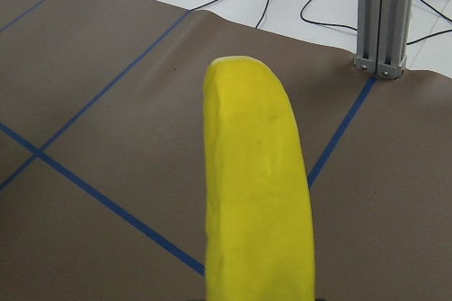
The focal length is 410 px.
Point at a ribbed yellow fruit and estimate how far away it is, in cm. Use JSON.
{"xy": [260, 258], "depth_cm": 11.9}
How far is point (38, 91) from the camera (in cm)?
77.9
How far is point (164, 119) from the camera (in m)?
0.66
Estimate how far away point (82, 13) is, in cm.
93.7
